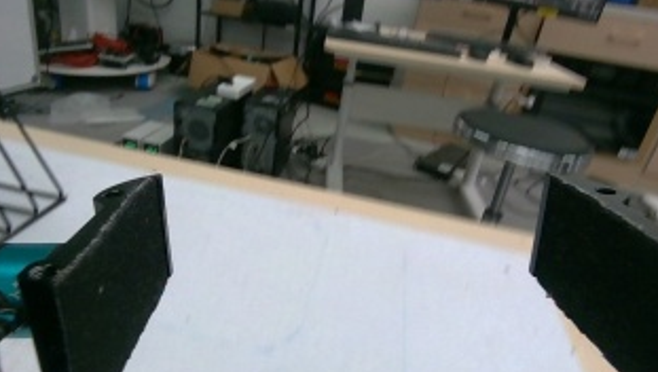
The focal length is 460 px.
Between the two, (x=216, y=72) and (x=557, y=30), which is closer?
(x=557, y=30)

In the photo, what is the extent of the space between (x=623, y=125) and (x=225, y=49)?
2.322 meters

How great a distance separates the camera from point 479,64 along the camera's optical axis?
4.822 feet

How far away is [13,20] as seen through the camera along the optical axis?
2.092 m

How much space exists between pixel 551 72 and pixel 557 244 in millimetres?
1593

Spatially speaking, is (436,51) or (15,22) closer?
(436,51)

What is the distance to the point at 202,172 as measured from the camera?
54.4cm

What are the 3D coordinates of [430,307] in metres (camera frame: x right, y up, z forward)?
(0.078, -0.094, 0.361)

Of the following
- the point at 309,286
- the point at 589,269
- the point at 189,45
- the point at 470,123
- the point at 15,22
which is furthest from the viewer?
the point at 189,45

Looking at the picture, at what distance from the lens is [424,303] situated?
0.365 metres

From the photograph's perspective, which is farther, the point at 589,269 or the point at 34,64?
the point at 34,64

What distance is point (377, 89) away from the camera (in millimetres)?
1937

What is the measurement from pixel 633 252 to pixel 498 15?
2.551 m

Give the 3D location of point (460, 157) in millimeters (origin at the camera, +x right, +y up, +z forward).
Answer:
(676, 149, 2430)

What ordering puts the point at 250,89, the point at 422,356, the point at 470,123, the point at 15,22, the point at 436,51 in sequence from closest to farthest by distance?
the point at 422,356 → the point at 470,123 → the point at 436,51 → the point at 250,89 → the point at 15,22

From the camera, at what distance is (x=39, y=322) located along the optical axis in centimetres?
6.0

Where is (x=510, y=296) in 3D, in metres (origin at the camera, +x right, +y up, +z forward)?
(0.150, -0.092, 0.392)

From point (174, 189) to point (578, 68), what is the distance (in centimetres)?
249.4

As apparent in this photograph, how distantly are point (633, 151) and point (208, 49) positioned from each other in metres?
2.485

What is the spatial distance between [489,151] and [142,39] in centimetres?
280.0

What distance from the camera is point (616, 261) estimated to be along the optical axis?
0.269 ft

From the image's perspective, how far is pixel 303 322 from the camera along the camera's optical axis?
325mm

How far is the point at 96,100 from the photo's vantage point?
100.43 inches
